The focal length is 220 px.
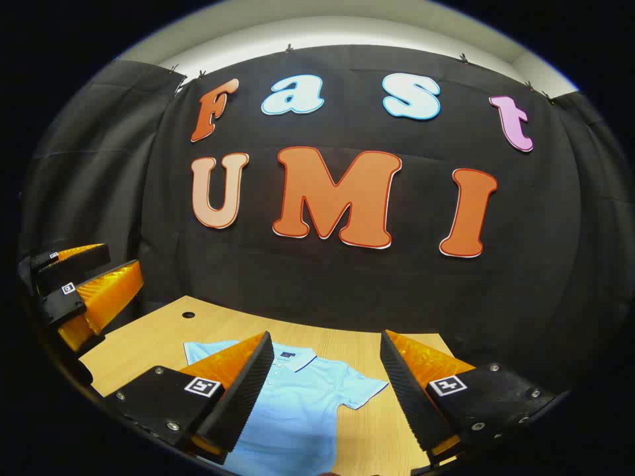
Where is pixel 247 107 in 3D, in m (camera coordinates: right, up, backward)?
(-0.261, 0.548, -0.611)

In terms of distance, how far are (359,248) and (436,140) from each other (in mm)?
446

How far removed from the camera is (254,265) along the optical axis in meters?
0.688

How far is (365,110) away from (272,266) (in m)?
0.634

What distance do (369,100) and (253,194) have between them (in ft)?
1.675

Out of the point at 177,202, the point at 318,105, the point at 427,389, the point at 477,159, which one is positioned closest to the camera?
the point at 427,389

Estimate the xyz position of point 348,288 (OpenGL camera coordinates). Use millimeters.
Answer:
(97, -178, -635)

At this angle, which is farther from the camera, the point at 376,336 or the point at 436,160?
the point at 376,336

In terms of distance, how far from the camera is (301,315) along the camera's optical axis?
2.300 ft

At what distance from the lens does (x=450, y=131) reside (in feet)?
1.569

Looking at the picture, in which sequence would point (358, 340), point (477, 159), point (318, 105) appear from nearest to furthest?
point (477, 159) < point (318, 105) < point (358, 340)

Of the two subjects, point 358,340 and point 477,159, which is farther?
point 358,340

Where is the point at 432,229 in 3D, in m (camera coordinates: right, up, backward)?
(0.325, 0.029, -0.539)

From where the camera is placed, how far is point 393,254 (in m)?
0.578

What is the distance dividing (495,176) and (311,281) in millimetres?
711

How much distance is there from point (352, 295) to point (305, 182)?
418mm

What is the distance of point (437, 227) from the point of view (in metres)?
0.534

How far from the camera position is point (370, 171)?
1.808ft

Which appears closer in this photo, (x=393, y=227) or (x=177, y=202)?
(x=393, y=227)

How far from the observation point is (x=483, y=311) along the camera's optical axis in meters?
0.530

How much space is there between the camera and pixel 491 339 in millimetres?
474

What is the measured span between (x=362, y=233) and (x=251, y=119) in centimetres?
58.1

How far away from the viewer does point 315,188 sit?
591mm
